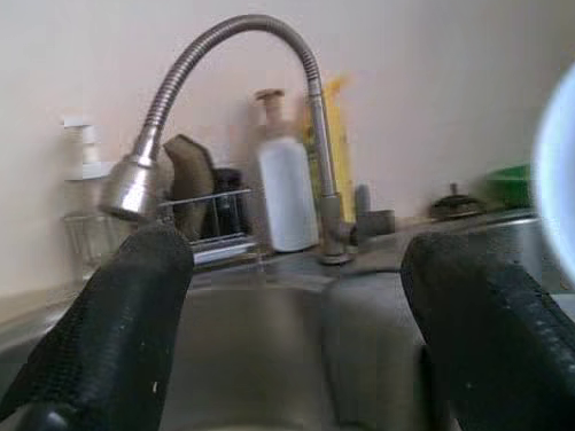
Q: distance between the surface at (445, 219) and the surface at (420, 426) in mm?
342 millimeters
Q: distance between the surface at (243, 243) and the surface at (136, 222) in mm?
230 millimeters
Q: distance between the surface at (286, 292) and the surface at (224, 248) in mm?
96 millimeters
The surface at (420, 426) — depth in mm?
327 millimeters
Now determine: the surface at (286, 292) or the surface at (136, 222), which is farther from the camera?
the surface at (286, 292)
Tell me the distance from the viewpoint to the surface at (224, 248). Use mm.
523 millimeters
